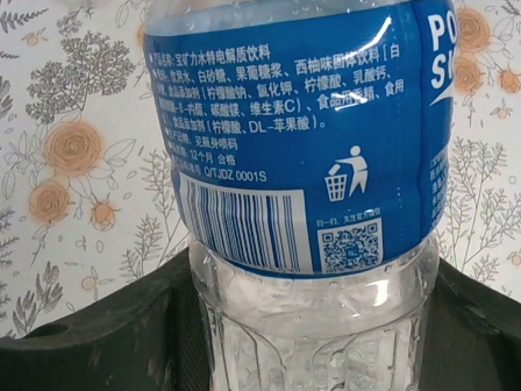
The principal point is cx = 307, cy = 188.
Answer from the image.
so where's the bottle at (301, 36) relative to the camera? x, y, z please, in m, axes x right, y down, z forward. (-0.001, -0.023, 0.068)
How many m is the blue label from the camera along each axis? The axes are x right, y down, z forward; give signed x, y, z. (0.000, -0.009, 0.071)
